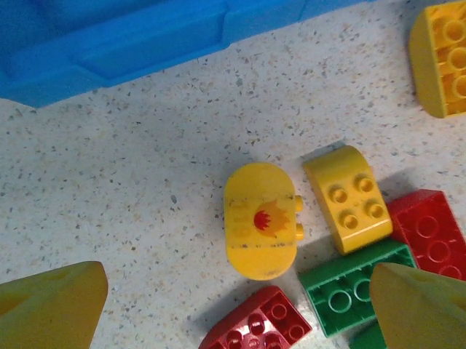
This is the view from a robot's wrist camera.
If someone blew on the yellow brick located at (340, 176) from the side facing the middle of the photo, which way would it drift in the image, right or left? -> right
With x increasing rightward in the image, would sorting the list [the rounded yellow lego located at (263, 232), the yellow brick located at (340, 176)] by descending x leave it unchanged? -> no
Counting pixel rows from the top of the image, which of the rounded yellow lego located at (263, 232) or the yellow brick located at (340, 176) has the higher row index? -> the rounded yellow lego
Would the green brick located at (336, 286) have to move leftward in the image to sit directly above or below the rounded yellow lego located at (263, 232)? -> yes
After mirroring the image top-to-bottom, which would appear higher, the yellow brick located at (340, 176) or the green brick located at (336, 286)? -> the green brick
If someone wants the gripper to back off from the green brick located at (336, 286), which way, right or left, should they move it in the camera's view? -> left
